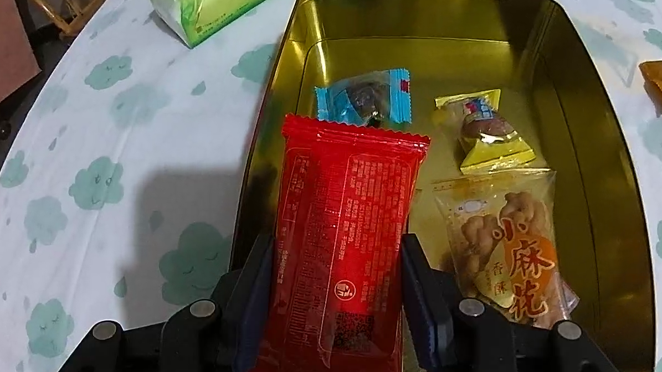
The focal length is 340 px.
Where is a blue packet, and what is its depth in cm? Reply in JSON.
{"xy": [371, 98], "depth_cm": 17.9}
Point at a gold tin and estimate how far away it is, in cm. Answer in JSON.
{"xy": [460, 39], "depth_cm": 22.4}
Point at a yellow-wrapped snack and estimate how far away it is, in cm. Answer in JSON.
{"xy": [494, 146], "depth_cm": 16.1}
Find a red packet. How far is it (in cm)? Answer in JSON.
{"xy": [331, 341], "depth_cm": 10.0}
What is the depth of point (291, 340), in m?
0.100
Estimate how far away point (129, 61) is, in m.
0.273
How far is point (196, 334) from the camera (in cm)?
6.5
